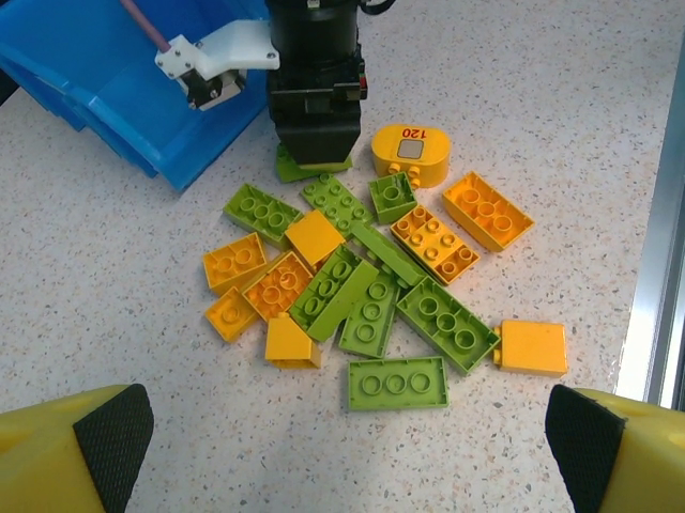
[request] Suppose the lime green lego located at 253,208 slid a tiny bit left within the picture. Would its on-screen distance from the green brick located at 402,384 grow?
1. no
2. yes
[reply] 2
[request] If a sideways scanning beam hits the green brick located at 402,384 after the lime green lego located at 253,208, is it travelling toward the left or right?
1. right
2. left
[reply] 1
